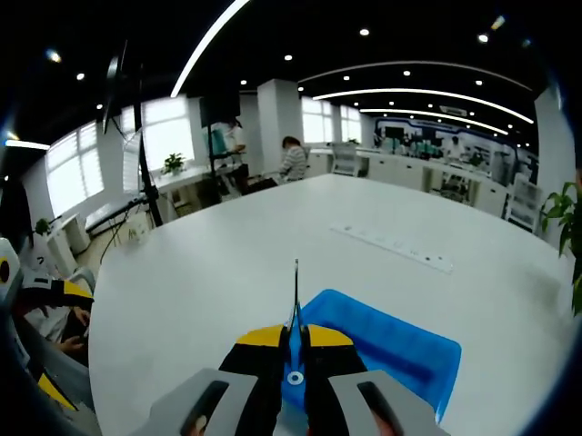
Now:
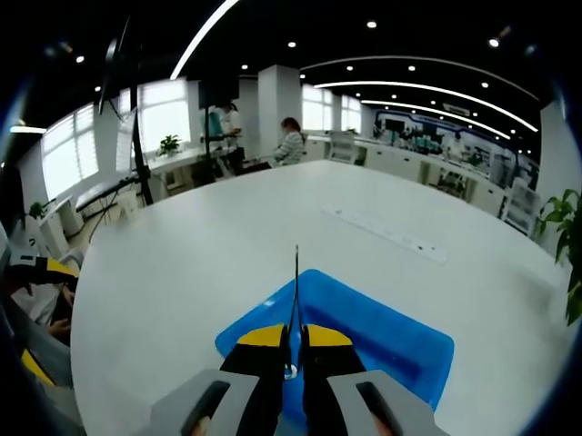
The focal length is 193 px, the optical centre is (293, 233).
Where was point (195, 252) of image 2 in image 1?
[211, 275]
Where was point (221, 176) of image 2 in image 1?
[227, 194]
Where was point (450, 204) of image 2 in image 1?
[454, 211]
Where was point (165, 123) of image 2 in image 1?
[169, 141]
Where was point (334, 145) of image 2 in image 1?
[336, 157]
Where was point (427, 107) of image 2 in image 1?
[425, 111]
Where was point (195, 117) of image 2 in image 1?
[197, 135]
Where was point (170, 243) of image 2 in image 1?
[184, 266]
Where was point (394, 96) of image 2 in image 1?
[391, 103]
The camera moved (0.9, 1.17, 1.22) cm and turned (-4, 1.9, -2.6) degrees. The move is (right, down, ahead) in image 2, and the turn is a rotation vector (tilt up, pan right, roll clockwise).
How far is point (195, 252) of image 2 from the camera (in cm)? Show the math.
Same point in image 1: (211, 275)
Lens distortion: too large to triangulate
Depth by eye ≈ 29.9 cm
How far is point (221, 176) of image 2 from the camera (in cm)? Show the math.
Same point in image 1: (227, 194)
Lens distortion: small
Without the rotation = (227, 194) rotated by (4, -1.9, 2.6) degrees = (221, 176)
Parallax in x = 221 − 221 = 0 px, too small to triangulate
Depth by eye ≈ 212.6 cm
